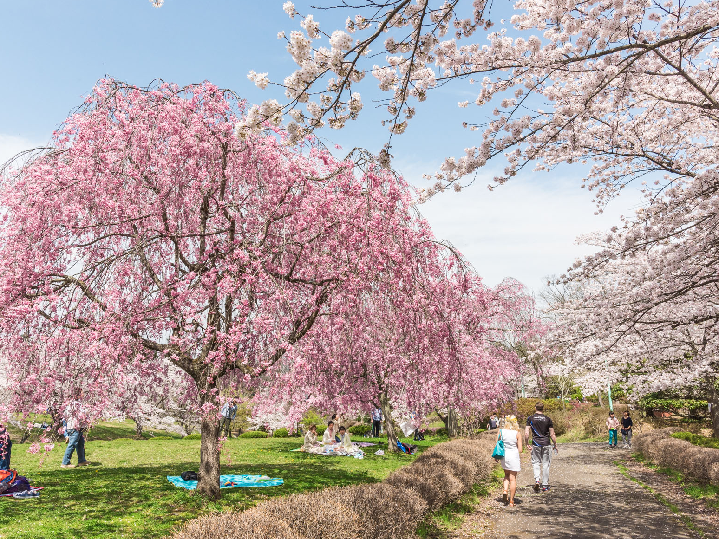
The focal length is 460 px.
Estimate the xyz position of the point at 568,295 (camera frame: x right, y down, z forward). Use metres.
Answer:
(16.71, 2.05, 37.49)

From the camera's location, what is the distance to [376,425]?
84.4ft

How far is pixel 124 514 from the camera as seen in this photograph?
7.02 meters

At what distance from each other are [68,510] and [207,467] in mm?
2192

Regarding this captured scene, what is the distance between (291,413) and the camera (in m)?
13.3

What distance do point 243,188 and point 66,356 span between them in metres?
3.92

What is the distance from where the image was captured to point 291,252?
7935mm

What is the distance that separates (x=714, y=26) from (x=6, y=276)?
27.8 feet

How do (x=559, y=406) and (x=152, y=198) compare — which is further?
(x=559, y=406)

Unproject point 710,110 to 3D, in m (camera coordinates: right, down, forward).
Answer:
(5.82, -2.65, 7.87)

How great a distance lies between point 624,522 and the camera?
24.7 ft

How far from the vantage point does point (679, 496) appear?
9.88 meters

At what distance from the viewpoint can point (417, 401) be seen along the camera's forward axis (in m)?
14.8

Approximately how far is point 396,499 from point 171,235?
5020 mm

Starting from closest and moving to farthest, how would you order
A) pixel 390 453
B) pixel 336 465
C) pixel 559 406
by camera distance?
pixel 336 465 < pixel 390 453 < pixel 559 406

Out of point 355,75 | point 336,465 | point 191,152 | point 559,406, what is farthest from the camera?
point 559,406

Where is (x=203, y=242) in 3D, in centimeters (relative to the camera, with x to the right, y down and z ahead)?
(-285, -50, 826)

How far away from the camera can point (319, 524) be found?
4.32 meters

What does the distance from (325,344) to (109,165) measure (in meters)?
5.18

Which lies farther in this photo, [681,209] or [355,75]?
[681,209]

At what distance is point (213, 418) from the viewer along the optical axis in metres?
7.47

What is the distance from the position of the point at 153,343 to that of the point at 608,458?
16.4 m
